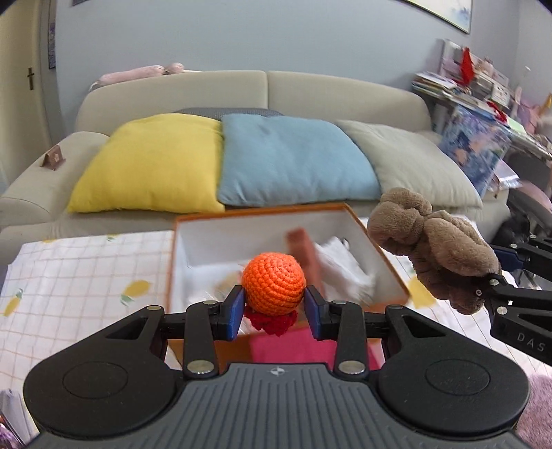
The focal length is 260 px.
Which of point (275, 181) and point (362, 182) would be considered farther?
point (362, 182)

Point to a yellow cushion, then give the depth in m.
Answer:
(151, 166), 0.544 m

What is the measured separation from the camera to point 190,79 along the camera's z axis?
3.300 feet

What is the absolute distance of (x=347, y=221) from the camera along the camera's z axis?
44.5 cm

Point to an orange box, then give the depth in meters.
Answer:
(262,213), 0.418 meters

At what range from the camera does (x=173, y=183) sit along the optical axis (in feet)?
1.754

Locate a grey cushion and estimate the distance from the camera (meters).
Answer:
(416, 166), 0.660 meters

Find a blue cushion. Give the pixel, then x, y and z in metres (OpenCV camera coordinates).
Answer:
[292, 162], at (0.037, -0.166, 0.606)

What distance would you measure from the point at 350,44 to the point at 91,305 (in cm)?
159.0

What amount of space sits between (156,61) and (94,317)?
127.6 cm

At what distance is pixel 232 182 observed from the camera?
56.6cm

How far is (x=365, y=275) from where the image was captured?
37.7 cm

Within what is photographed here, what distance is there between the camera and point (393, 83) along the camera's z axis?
1.293 meters

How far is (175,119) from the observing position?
72.1 centimetres

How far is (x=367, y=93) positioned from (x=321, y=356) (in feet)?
4.384

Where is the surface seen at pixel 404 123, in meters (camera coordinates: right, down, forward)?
(0.717, -0.610, 1.237)

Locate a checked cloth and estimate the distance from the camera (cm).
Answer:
(79, 261), 42.6 cm

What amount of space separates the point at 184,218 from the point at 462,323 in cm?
54.5

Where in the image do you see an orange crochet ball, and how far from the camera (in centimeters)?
(274,288), 14.3 centimeters

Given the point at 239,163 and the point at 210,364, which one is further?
the point at 239,163

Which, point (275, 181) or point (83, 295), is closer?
point (83, 295)

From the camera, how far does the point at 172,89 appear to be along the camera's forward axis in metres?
0.998

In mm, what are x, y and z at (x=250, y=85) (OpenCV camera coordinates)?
(-124, -685, 1060)
